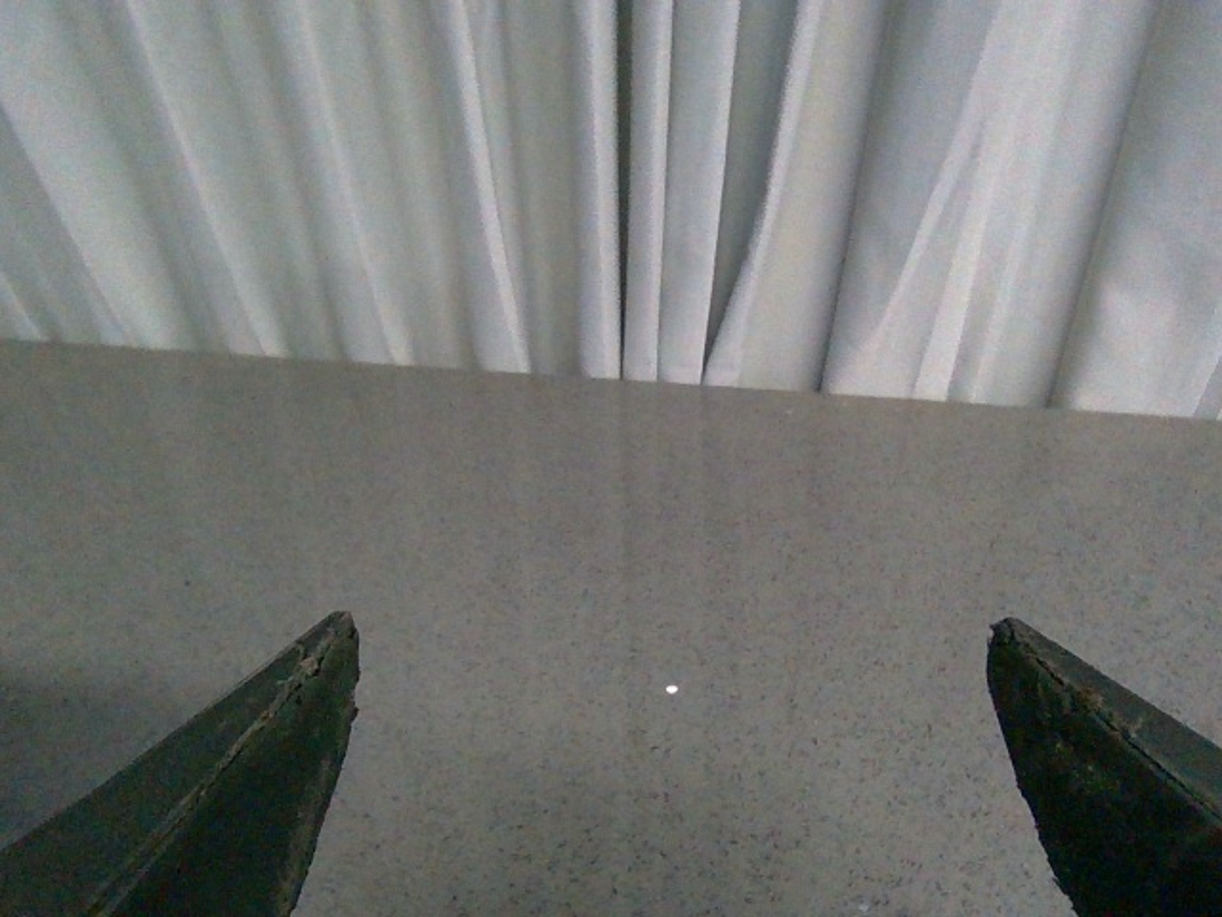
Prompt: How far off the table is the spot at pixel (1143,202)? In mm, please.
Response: Approximately 165 millimetres.

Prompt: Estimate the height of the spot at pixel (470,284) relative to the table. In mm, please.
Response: Approximately 82 millimetres.

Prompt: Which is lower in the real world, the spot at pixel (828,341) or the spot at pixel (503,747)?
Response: The spot at pixel (503,747).

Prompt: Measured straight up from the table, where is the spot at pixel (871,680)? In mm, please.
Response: Approximately 0 millimetres.

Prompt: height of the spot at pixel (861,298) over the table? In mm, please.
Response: Approximately 90 millimetres.

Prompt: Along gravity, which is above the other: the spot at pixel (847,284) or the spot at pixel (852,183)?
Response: The spot at pixel (852,183).

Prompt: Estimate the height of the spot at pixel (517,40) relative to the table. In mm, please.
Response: Approximately 268 millimetres.

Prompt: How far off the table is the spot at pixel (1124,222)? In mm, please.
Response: Approximately 151 millimetres.

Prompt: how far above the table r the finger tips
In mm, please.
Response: Approximately 223 millimetres.

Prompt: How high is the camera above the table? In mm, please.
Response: Approximately 296 millimetres.

